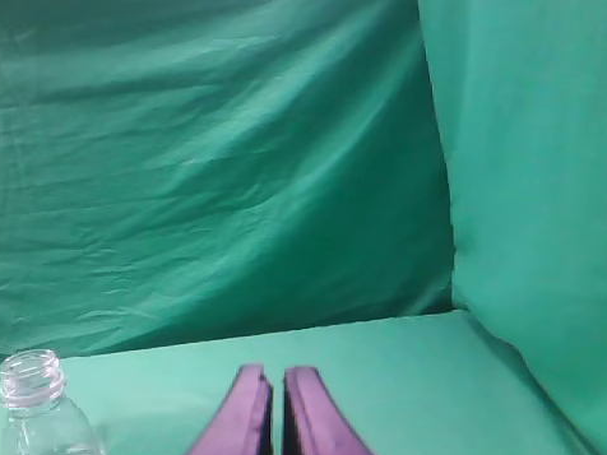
Tell me the distance between the camera and the surface at (332, 284).

75.2cm

What's the depth to the green cloth wall at (555, 168)?

43.8cm

Can you see whether the surface at (513, 300) or the surface at (286, 340) is farther from the camera?

the surface at (286, 340)

Which would the camera see as farther away: the surface at (9, 179) or the surface at (142, 405)?

the surface at (9, 179)

Tell me the distance from the viewpoint to the surface at (49, 111).

69.4cm

